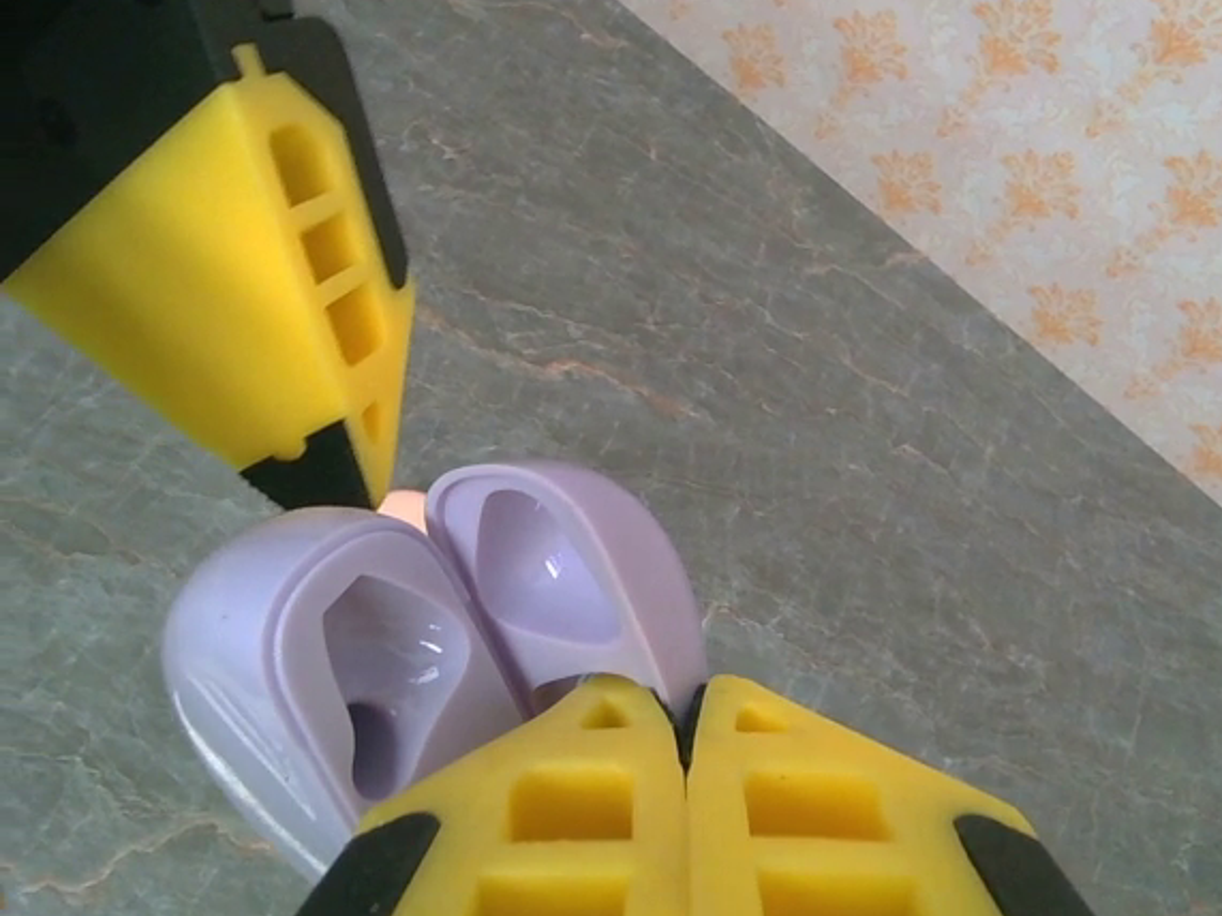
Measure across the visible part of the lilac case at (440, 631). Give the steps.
Physical size: about 4.9 cm
Edge pixels: (193, 743), (663, 531)
Size in the image = sqrt((663 - 193)^2 + (743 - 531)^2) = 516 px
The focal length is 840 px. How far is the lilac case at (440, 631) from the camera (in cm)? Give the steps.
Depth = focal length * physical size / size in the image = 840 * 4.9 / 516 = 8.0 cm
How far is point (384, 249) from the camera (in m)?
0.130
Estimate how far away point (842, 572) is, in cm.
46.5
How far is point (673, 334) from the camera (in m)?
0.508
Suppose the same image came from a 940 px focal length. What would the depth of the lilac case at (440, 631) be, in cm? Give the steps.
Depth = focal length * physical size / size in the image = 940 * 4.9 / 516 = 8.9 cm
